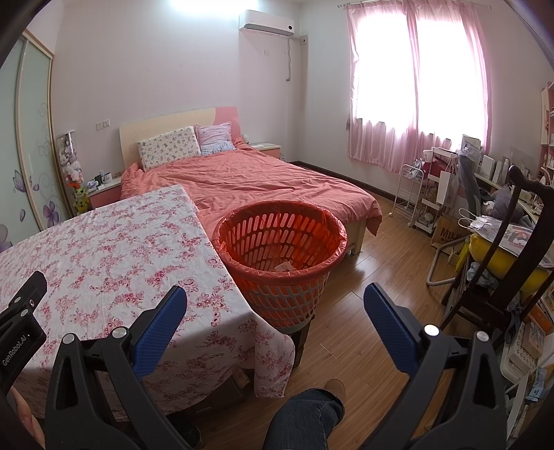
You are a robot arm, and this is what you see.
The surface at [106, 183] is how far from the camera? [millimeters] 1693 millimeters
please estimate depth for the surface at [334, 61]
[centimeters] 219.2 centimeters
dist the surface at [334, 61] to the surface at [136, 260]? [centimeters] 315.0 centimeters
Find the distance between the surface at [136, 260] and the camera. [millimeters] 332 millimeters
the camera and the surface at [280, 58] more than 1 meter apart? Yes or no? yes
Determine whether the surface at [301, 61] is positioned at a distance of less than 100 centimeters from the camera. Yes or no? no
